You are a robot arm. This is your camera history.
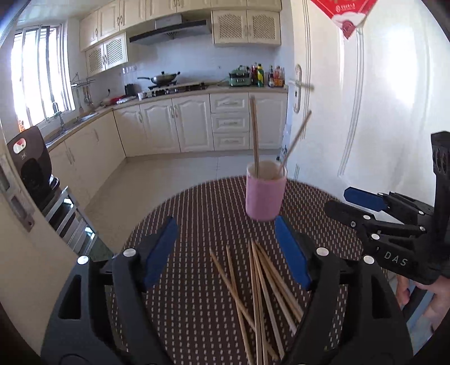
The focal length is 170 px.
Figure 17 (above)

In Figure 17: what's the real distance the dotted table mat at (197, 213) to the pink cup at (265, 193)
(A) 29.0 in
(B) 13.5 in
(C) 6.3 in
(C)

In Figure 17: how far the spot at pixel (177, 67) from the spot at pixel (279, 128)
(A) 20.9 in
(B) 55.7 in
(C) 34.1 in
(B)

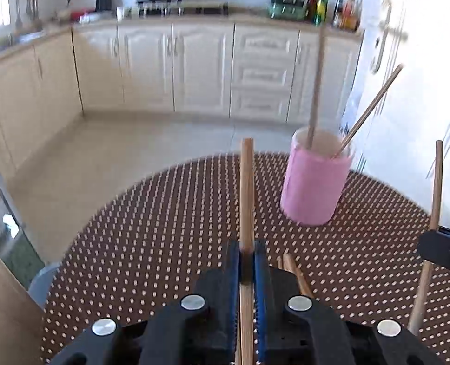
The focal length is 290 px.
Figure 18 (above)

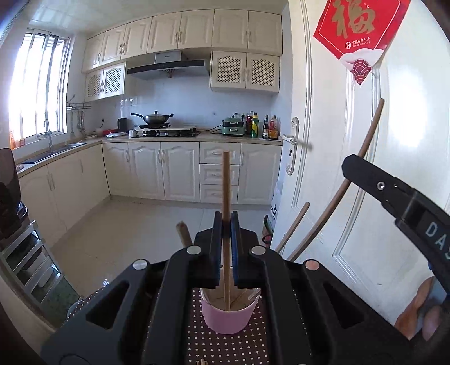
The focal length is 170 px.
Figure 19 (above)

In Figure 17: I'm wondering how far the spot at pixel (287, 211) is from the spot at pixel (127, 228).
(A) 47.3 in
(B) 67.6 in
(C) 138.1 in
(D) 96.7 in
(A)

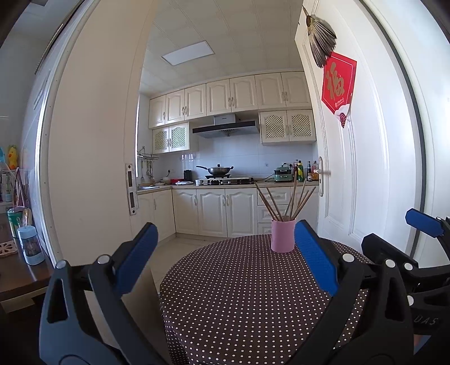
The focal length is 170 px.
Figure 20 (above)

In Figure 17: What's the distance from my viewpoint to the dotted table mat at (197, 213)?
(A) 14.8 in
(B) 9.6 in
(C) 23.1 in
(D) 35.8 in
(A)

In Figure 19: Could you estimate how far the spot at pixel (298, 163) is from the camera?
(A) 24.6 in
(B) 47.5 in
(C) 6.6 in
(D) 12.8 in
(A)

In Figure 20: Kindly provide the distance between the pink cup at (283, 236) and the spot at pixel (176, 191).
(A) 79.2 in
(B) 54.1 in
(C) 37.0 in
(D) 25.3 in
(A)

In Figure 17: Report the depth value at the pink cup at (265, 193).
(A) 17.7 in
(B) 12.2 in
(B)

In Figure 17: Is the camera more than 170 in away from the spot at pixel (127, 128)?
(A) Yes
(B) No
(B)

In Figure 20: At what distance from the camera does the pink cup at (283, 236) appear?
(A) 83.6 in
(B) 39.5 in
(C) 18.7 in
(C)

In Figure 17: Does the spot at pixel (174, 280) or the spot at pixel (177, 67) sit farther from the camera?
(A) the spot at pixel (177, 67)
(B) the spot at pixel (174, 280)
(A)

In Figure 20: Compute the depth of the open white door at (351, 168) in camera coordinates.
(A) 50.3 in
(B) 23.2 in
(B)

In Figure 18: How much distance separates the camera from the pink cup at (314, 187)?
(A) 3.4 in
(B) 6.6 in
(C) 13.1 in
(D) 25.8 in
(C)

